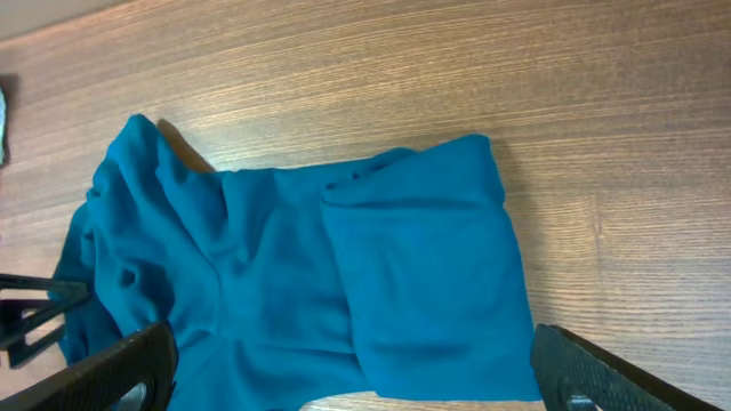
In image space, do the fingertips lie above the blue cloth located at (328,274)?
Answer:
No.
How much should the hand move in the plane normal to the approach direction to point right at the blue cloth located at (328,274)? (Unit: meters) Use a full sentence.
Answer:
Aligning the claw with the blue cloth located at (328,274) in gripper coordinates takes 0.029 meters to the left and 0.110 meters down.
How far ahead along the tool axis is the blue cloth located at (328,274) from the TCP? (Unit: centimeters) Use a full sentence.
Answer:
Only counting the approach direction, the blue cloth located at (328,274) is forward of the fingertip plane by 18.5 centimeters.
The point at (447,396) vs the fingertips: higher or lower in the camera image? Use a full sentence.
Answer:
In the camera image, the point at (447,396) appears lower than the fingertips.
